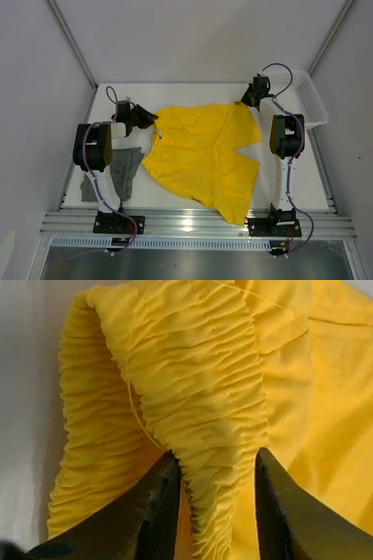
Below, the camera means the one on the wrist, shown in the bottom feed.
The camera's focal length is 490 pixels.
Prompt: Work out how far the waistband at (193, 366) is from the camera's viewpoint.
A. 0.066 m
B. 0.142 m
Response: B.

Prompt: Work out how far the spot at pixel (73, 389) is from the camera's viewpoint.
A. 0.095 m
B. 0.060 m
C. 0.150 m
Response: C.

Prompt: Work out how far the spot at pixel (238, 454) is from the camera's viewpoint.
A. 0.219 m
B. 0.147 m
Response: B.

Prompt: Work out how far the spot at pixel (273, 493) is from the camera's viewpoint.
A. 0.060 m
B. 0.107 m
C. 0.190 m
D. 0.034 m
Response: B.

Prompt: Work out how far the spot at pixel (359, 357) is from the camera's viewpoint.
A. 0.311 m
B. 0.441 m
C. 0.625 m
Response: A.

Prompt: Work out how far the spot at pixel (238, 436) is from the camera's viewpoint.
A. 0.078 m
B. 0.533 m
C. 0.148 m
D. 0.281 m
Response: C.

